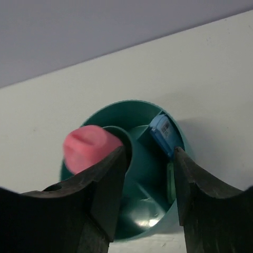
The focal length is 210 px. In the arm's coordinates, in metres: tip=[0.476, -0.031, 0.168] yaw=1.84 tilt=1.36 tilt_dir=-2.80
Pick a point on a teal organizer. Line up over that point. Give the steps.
Teal organizer: pixel (128, 103)
Where the gripper would land: (191, 188)
Offset right in the picture ≈ -0.049 m
Offset up in the picture ≈ 0.085 m
Picture right, in the arm's axes = (cos(yaw), sin(yaw)) = (cos(1.84), sin(1.84)) = (-0.266, 0.964)
Picture up, in the arm's axes = (-sin(yaw), cos(yaw)) = (-0.964, -0.266)
Move = offset right · picture right + offset up · picture up = -0.049 · (-0.266, 0.964) + 0.085 · (-0.964, -0.266) = (-0.069, -0.070) m
Goal = tip + move = (0.476, -0.031) + (-0.069, -0.070) = (0.407, -0.101) m
Distance to move = √((-0.069)² + (-0.070)²) = 0.098 m
Lined up already (within 0.02 m)? 0.098 ≥ 0.02, so no
